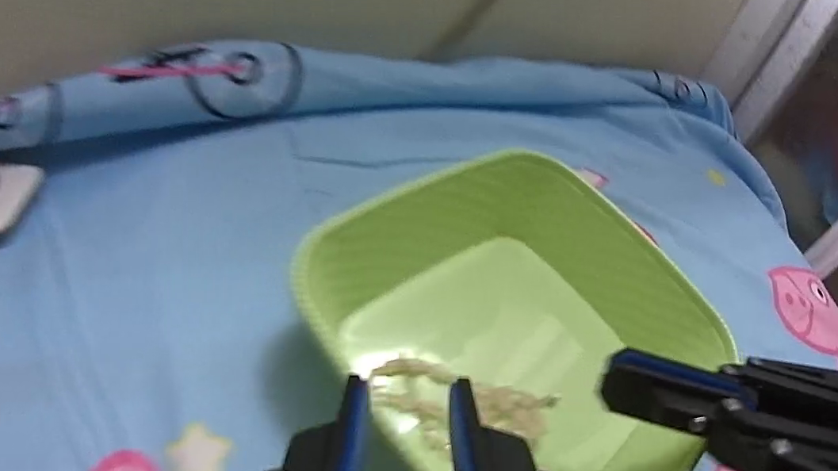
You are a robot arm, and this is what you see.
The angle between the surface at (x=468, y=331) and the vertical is 84 degrees.
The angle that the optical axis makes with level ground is 49 degrees.
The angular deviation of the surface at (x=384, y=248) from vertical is 20 degrees.
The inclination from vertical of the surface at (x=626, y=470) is 18 degrees.
